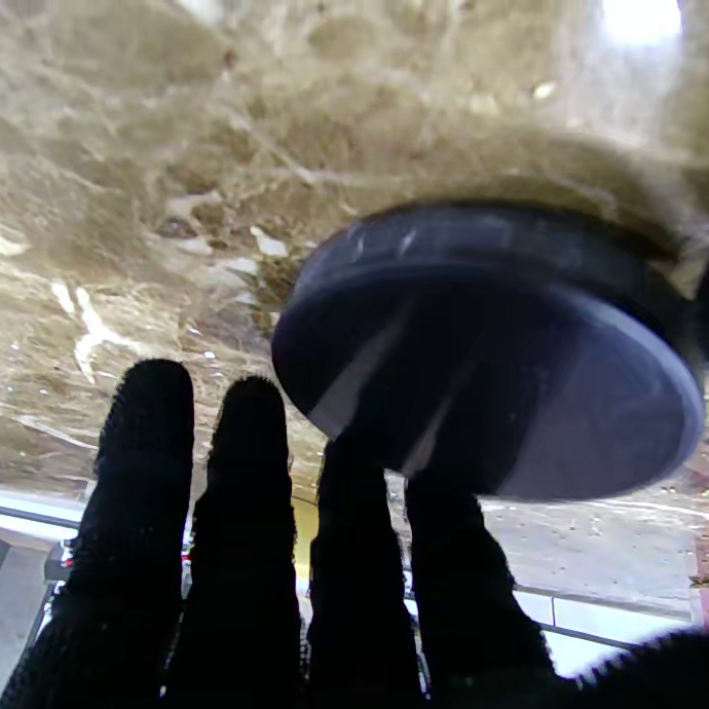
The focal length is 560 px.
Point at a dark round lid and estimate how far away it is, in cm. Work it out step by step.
Pixel: (483, 342)
Endpoints: (281, 317), (698, 377)
Apparent size = √((698 − 281)² + (377 − 317)²) = 421 px
Physical size ≈ 7.7 cm
Distance = focal length × physical size ÷ apparent size = 560 × 7.7 ÷ 421 = 10.2 cm
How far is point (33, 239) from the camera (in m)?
0.127
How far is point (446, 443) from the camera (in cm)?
12.8
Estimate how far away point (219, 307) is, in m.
0.141
